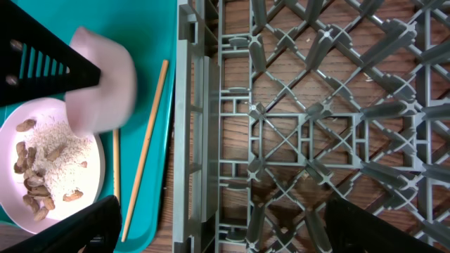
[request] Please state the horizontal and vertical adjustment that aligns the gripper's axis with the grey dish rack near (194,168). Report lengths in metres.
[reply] left: 0.025 metres, down: 0.044 metres
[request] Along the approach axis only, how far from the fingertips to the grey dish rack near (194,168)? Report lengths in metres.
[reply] 0.092 metres
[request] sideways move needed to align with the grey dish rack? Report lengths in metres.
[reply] left: 0.025 metres
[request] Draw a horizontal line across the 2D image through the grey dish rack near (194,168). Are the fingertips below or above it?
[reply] below
